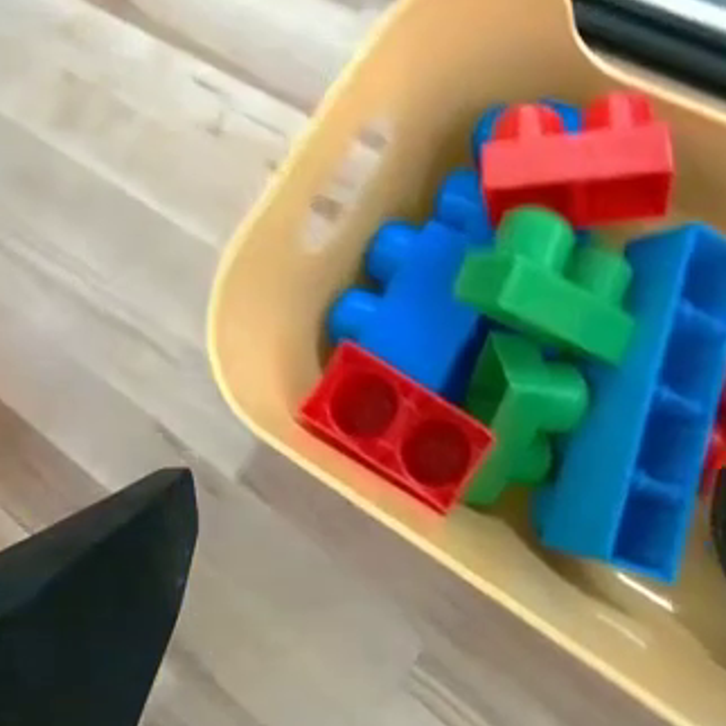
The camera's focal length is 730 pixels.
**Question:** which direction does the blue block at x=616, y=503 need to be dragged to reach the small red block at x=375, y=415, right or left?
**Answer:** left

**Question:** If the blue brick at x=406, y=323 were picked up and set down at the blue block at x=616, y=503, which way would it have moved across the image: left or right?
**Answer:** right

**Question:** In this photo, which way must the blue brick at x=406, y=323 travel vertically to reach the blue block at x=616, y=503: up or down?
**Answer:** down

